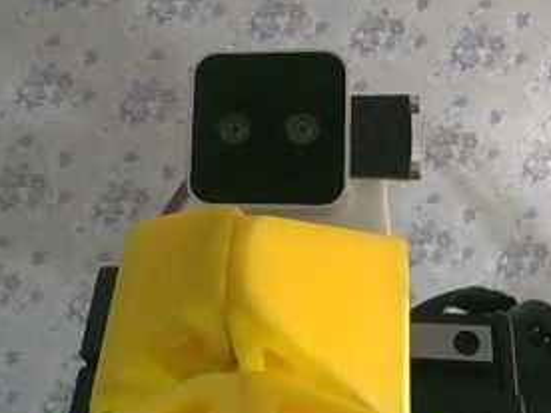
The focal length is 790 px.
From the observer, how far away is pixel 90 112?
0.646 m

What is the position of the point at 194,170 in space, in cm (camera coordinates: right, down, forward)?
(-2.2, -1.0, 20.8)

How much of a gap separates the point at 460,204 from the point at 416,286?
80 mm

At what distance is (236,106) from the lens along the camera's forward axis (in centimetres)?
20.8

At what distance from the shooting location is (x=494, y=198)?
69.5 centimetres

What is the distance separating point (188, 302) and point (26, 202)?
572mm

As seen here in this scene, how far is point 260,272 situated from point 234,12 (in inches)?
22.34

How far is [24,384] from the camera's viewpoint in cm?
66.6

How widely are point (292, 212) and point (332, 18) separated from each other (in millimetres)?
481

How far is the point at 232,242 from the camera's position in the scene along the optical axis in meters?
0.111

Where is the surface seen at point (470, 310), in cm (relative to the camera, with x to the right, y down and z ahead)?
(6.4, 3.3, 26.6)

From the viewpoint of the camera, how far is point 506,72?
0.683 meters

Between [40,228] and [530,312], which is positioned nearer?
[530,312]

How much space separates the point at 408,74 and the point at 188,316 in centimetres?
59.1

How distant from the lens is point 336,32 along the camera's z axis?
2.170 ft

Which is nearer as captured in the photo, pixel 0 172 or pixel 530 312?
pixel 530 312

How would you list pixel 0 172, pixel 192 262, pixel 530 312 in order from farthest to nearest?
pixel 0 172 → pixel 530 312 → pixel 192 262

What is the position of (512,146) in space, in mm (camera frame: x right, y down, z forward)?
(205, -53, 691)

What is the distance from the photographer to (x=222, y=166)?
207 millimetres

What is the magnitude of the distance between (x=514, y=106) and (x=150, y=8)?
32.4 cm

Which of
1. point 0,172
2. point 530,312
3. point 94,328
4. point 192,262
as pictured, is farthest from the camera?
point 0,172

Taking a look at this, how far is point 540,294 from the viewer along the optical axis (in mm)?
710
